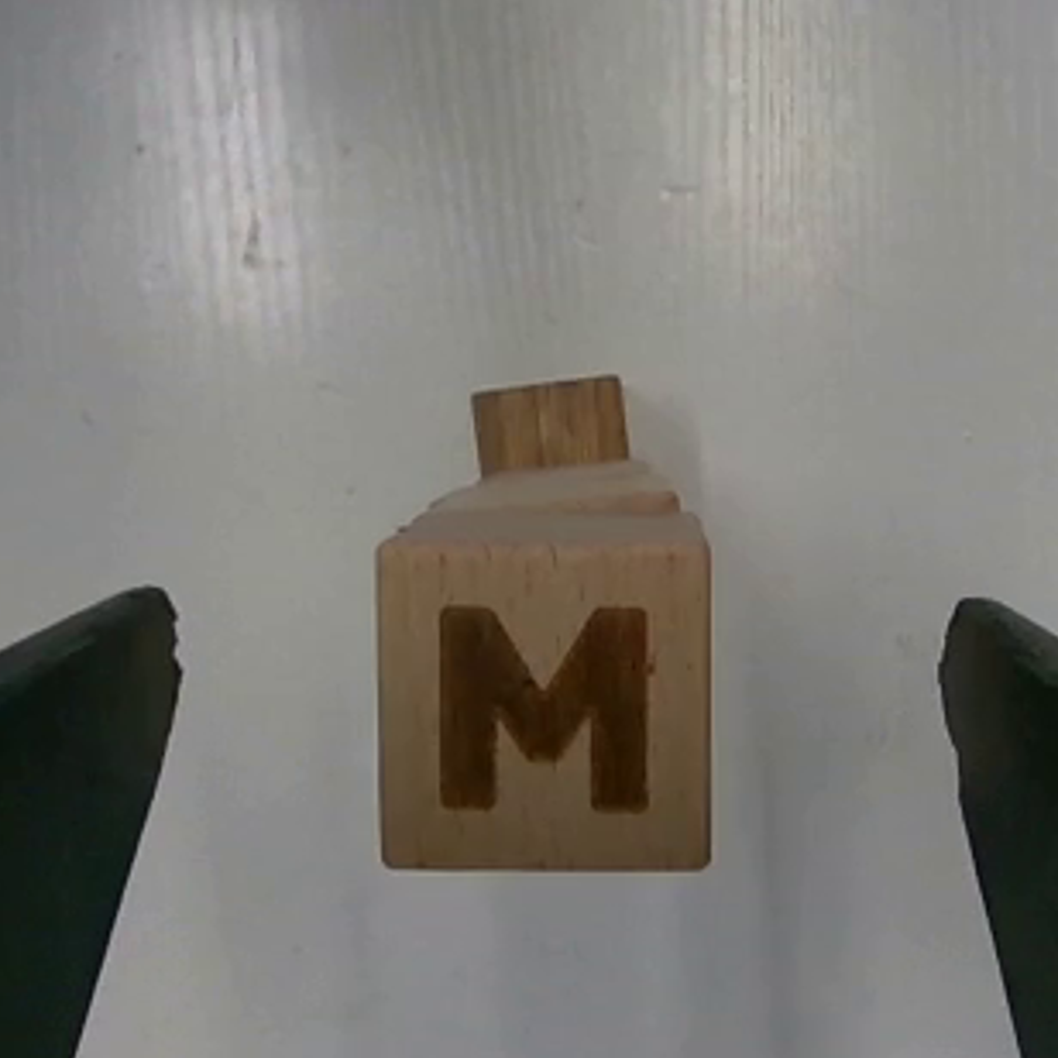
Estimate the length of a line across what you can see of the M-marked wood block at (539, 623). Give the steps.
True size ≈ 2.9 cm
Edges: (379, 623), (709, 623)
Size in pixels = 709 - 379 = 330 px
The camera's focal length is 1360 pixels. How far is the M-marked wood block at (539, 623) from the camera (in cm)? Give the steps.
Depth = focal length * true size / size in pixels = 1360 * 2.9 / 330 = 12.0 cm
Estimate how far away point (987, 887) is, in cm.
13.2
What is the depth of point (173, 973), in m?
0.323
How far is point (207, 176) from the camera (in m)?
0.312
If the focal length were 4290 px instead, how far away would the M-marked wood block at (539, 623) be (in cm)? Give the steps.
Depth = focal length * true size / size in pixels = 4290 * 2.9 / 330 = 37.7 cm
